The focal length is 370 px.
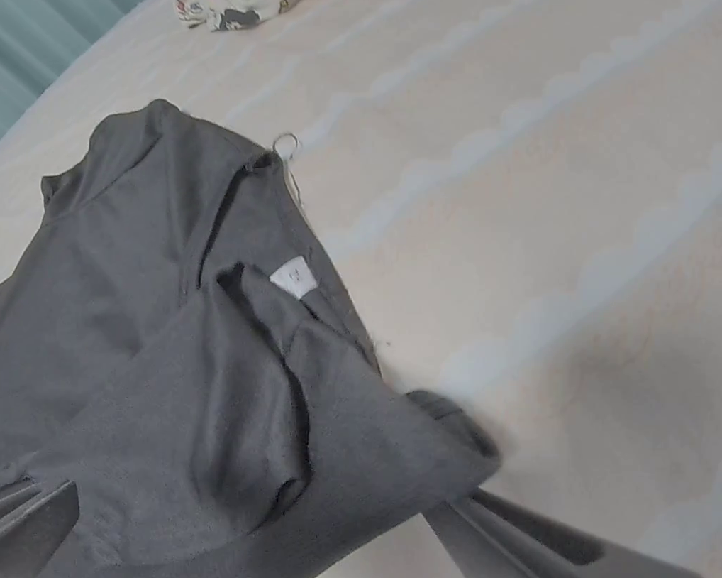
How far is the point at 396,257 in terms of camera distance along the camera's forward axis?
0.497ft

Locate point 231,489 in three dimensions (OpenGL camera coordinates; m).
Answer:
(-0.042, -0.072, -0.114)

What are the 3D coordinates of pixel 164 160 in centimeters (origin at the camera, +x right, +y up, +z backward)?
(-14.0, 9.8, -23.8)

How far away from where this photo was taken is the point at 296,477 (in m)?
0.111

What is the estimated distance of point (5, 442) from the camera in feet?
0.507

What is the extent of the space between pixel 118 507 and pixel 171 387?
59 mm

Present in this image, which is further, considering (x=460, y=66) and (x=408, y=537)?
(x=460, y=66)

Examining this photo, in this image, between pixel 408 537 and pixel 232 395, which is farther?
pixel 232 395

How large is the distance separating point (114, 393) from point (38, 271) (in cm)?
19.4

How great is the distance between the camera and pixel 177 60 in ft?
1.158

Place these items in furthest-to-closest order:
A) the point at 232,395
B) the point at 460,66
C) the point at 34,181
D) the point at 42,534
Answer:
the point at 34,181
the point at 460,66
the point at 232,395
the point at 42,534

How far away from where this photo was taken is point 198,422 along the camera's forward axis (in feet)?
0.418

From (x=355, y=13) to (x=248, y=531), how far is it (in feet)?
1.103

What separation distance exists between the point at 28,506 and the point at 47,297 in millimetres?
242

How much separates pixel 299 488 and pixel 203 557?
0.045 metres

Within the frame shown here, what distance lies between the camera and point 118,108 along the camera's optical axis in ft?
1.157

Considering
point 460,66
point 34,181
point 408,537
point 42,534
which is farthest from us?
point 34,181

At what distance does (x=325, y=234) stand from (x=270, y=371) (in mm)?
68

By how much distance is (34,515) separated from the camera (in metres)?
0.048

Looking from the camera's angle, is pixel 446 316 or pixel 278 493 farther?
pixel 446 316

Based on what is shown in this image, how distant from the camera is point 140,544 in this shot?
0.107 m

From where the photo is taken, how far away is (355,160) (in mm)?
183

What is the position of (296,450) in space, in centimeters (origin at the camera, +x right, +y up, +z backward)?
(-1.9, -5.4, -11.7)
